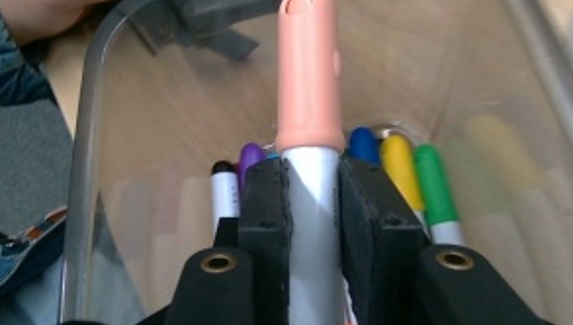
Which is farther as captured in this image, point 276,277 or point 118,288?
point 118,288

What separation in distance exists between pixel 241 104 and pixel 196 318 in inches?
7.94

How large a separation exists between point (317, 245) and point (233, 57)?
144 mm

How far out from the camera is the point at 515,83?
147mm

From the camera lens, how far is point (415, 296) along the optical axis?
0.075 metres

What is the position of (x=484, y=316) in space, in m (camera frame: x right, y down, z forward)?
(0.027, 0.021, 0.058)

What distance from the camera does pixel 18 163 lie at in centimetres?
108.4

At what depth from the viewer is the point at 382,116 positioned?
0.897ft

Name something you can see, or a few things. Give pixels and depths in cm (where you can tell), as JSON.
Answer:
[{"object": "clear plastic bin", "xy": [92, 124]}, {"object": "salmon-pink cap", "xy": [309, 75], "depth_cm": 11.1}]

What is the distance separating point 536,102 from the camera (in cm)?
13.5

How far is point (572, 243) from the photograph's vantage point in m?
0.130

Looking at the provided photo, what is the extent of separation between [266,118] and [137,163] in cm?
11.0

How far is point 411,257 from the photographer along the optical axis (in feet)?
0.244

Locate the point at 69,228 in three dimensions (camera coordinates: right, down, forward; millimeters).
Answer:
(-73, 22, 141)

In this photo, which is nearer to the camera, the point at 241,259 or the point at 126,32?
the point at 241,259

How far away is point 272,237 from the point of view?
0.073m

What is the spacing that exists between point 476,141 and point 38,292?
0.332 meters

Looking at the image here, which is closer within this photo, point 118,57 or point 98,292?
point 98,292
